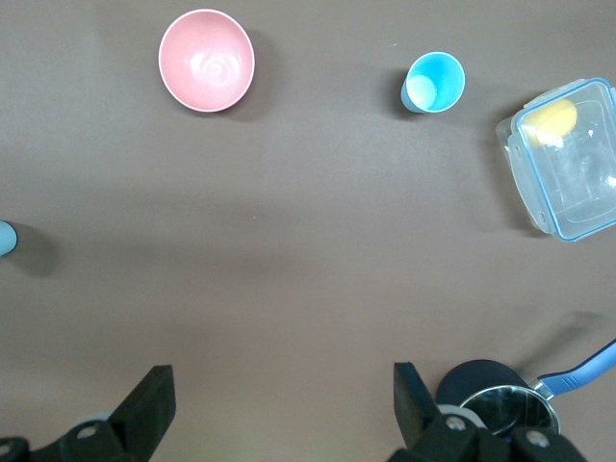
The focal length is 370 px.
Next, the distance between the spot at pixel 550,367 and the spot at pixel 56,21. Use meters. Leave out the unit. 0.973
What's the depth of the spot at pixel 497,257 in this frame in meters? Leave out the unit. 0.607
What's the z-distance of the spot at pixel 56,21 from the camera in meters? Leave out the unit. 0.552
Let me know the depth of the spot at pixel 589,346. Use meters. Leave out the unit. 0.633
Tell me how far it is between the spot at pixel 374,248 and the spot at pixel 589,346. Use meters. Leave out the unit. 0.411
